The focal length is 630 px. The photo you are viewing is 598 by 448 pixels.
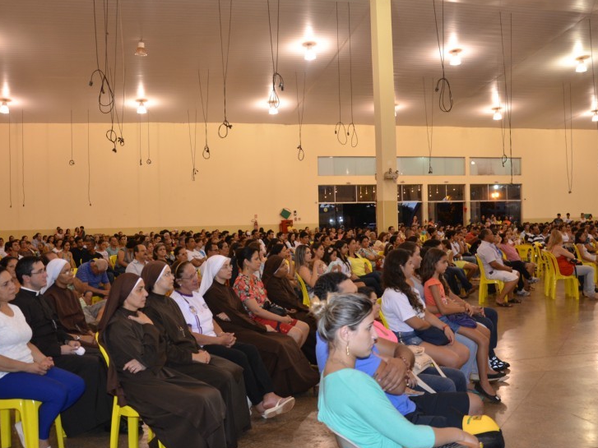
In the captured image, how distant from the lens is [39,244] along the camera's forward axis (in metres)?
12.9

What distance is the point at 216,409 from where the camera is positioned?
3.05 meters

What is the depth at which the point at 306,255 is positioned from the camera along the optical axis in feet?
21.2

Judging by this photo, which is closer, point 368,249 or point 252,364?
point 252,364

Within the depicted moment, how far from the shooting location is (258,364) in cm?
401

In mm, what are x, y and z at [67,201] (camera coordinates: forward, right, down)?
(18792, -7033, -672)

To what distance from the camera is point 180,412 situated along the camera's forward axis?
2.98 meters

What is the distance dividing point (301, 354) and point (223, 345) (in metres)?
0.72

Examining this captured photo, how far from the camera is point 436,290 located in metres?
4.51

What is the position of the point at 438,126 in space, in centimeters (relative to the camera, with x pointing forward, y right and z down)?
(2195, 481, -338)

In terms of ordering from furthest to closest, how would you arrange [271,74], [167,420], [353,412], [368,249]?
[271,74]
[368,249]
[167,420]
[353,412]

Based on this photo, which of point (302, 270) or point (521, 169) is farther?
point (521, 169)

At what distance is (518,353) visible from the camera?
5.58 metres

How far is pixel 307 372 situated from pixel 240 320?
59 cm

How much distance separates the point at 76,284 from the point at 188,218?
42.5 feet

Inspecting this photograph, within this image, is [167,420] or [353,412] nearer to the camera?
[353,412]

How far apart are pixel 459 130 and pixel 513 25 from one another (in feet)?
35.2

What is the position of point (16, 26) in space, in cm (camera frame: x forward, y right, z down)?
(1045, -480, -336)

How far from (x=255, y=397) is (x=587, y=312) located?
17.3ft

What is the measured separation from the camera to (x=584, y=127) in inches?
914

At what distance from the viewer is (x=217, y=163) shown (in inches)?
786

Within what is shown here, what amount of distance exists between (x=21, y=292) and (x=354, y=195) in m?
18.0

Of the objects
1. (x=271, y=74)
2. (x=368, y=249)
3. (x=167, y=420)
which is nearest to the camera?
(x=167, y=420)
